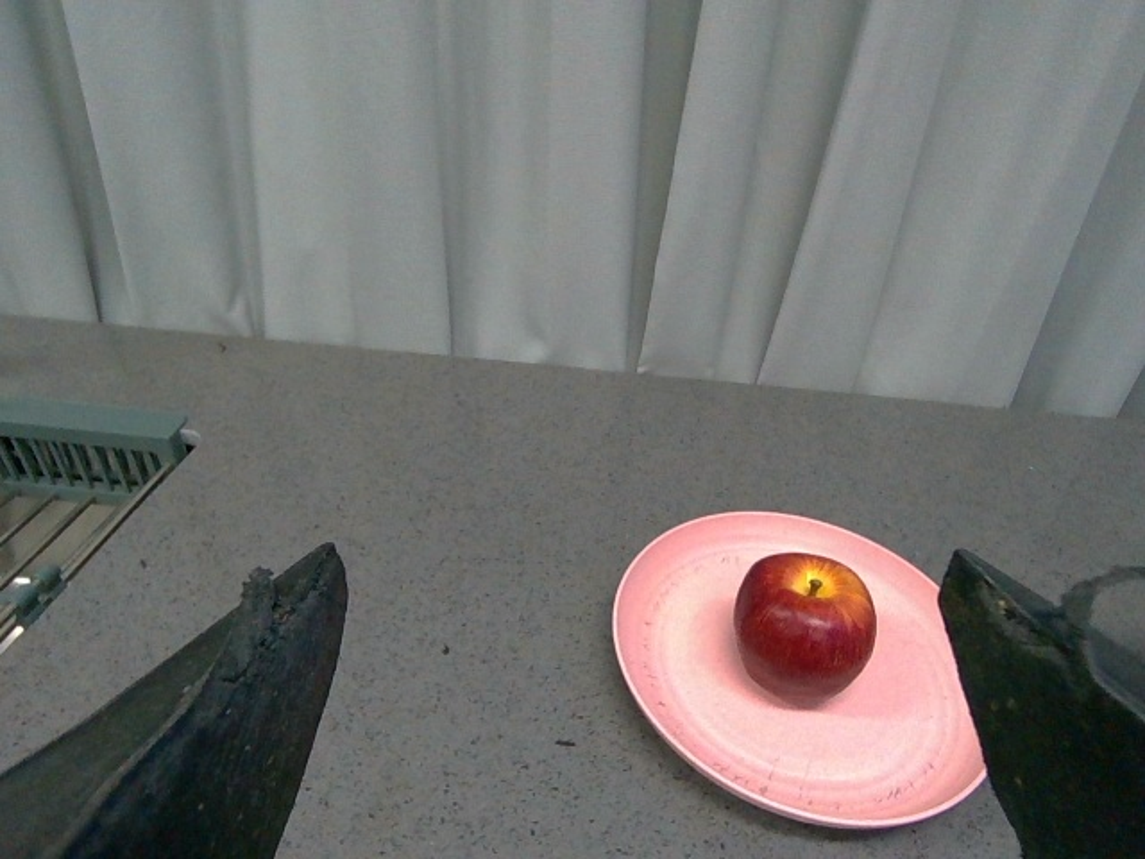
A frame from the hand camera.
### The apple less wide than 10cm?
Yep

